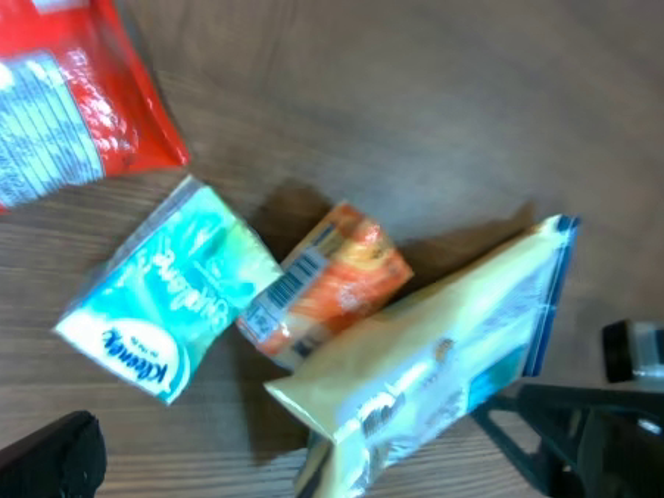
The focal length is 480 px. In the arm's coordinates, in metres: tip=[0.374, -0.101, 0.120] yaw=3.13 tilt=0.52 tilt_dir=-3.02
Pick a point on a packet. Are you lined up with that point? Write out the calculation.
Packet: pixel (192, 265)
Going straight down, the gripper lands at: (202, 263)
Gap right in the image ≈ -0.003 m
Gap up in the image ≈ 0.000 m
Image right, in the arm's axes = (cos(yaw), sin(yaw)) = (cos(3.13), sin(3.13)) = (-1.000, 0.012)
Image up, in the arm's axes = (-sin(yaw), cos(yaw)) = (-0.012, -1.000)
Move = gap right * image right + gap up * image up = -0.003 * (-1.000, 0.012) + 0.000 * (-0.012, -1.000) = (0.003, 0.000) m
Goal = tip + move = (0.374, -0.101) + (0.003, 0.000) = (0.377, -0.101) m
Distance to move = sqrt(0.003^2 + 0.000^2) = 0.003 m
Lined up (within 0.02 m)? 0.003 < 0.02, so yes
